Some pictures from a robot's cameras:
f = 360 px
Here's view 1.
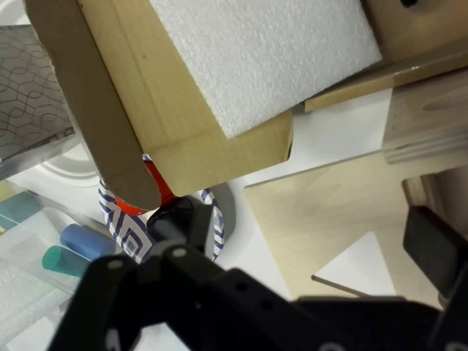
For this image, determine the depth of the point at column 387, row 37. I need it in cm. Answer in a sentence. Judging by eye, the point at column 387, row 37 is 25.1 centimeters from the camera.
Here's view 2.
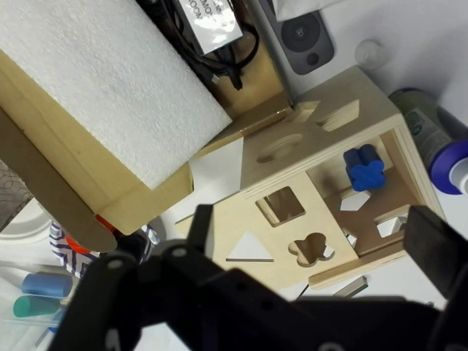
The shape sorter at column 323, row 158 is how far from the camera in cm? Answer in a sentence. Looking through the camera, the shape sorter at column 323, row 158 is about 28.0 centimeters away.
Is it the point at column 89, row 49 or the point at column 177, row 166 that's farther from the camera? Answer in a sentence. Of the pair the point at column 89, row 49 and the point at column 177, row 166, the one farther out is the point at column 177, row 166.
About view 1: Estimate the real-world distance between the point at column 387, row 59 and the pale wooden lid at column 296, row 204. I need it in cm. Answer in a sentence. The 3D distance between the point at column 387, row 59 and the pale wooden lid at column 296, row 204 comes to 14.5 centimeters.
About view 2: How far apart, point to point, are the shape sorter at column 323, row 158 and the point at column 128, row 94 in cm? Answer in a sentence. The direct distance between the shape sorter at column 323, row 158 and the point at column 128, row 94 works out to 19.4 centimeters.
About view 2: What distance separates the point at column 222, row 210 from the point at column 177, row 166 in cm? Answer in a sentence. The 3D distance between the point at column 222, row 210 and the point at column 177, row 166 comes to 8.6 centimeters.
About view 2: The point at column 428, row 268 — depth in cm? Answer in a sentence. The distance from the camera to the point at column 428, row 268 is 13.8 centimeters.
